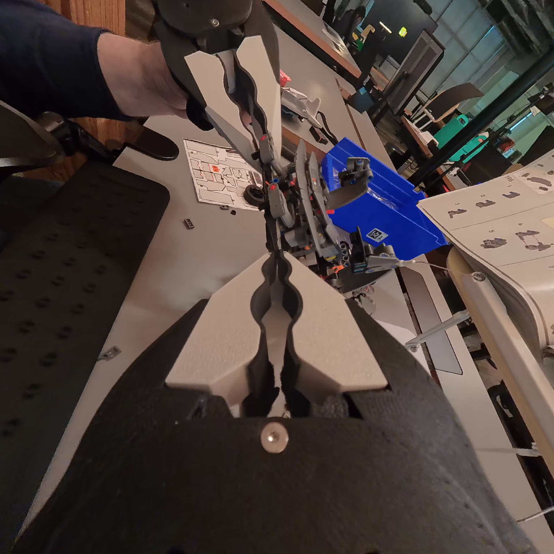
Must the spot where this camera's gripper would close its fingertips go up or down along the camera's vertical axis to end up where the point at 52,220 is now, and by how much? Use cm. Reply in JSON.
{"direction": "up", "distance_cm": 4.1}

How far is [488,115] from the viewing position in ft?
2.525

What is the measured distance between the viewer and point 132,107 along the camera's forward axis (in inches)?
10.82

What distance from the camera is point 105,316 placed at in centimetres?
21.5

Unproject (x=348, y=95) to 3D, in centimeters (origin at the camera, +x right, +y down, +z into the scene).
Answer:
(40.1, -101.0, 129.4)

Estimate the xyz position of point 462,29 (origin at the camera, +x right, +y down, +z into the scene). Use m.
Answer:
(3.906, -5.203, 4.882)

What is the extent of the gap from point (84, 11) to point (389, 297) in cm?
73.9

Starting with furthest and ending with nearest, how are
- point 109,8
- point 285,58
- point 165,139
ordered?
point 285,58 > point 109,8 > point 165,139

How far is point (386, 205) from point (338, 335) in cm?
46.2

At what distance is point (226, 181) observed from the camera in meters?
0.423

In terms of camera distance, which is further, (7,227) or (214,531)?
(7,227)

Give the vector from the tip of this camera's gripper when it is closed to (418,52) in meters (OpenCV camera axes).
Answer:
(0.755, -1.186, 1.089)

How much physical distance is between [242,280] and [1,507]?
0.203 metres

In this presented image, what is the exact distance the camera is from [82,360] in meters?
0.191

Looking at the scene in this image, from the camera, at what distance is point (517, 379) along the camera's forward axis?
0.743 ft

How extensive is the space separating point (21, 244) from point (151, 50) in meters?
0.222

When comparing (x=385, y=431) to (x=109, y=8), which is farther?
(x=109, y=8)

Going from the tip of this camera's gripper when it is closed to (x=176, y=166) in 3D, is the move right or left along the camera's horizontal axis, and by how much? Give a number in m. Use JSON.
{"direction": "left", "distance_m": 0.165}

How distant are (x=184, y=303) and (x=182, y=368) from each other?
0.720ft

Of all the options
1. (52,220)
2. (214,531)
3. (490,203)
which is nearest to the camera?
(214,531)

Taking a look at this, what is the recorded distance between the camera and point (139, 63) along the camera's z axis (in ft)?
0.791

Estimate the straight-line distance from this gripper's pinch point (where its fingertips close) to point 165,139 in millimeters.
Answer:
373

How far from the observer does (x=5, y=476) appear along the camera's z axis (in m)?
0.143

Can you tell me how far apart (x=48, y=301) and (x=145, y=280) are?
0.082 metres

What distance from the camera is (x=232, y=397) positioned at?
7.0 centimetres

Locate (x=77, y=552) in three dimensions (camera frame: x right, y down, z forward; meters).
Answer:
(-0.031, 0.043, 0.036)

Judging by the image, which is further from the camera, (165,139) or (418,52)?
(418,52)
